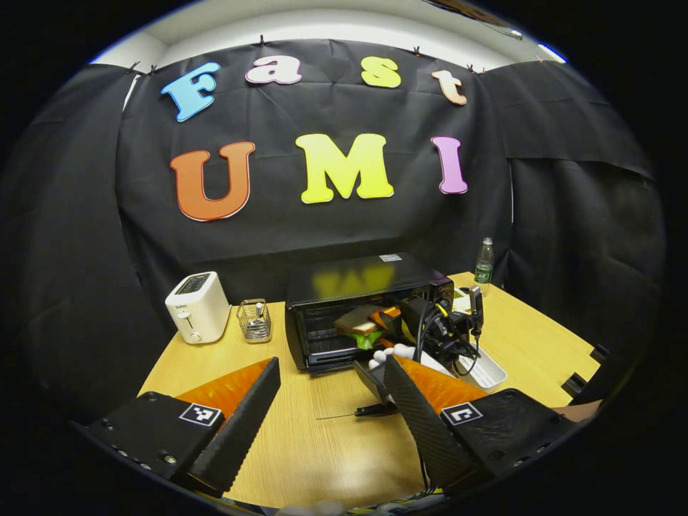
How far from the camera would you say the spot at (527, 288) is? 0.822m
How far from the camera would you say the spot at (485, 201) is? 0.853m
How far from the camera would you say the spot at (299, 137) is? 0.658m
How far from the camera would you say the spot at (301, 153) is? 0.673m
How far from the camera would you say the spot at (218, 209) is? 0.630m
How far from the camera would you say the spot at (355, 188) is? 0.740m
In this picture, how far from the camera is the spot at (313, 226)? 0.720m
